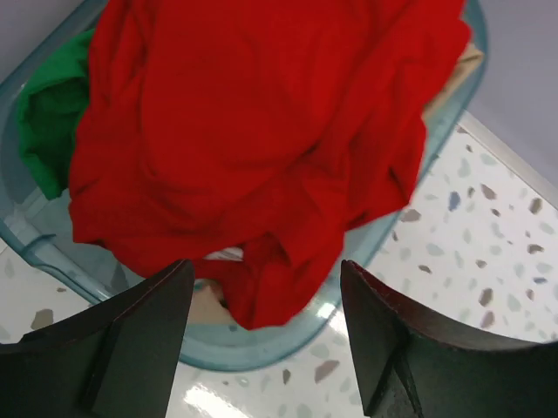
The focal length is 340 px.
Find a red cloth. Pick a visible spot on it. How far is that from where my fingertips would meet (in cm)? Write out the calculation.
Where the fingertips would meet: pixel (265, 268), depth ≈ 14.8 cm
Red cloth: pixel (253, 125), depth ≈ 21.5 cm
Ahead = object depth − fingertip depth = 21.5 − 14.8 = 6.7 cm
Right of the fingertips ≈ -1.2 cm
Down from the fingertips ≈ -7.9 cm
Straight-line distance = √(ahead² + right² + down²) = √(6.7² + (-1.2)² + (-7.9)²) = 10.4 cm
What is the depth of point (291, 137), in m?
0.218
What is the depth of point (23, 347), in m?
0.059
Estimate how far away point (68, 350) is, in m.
0.062
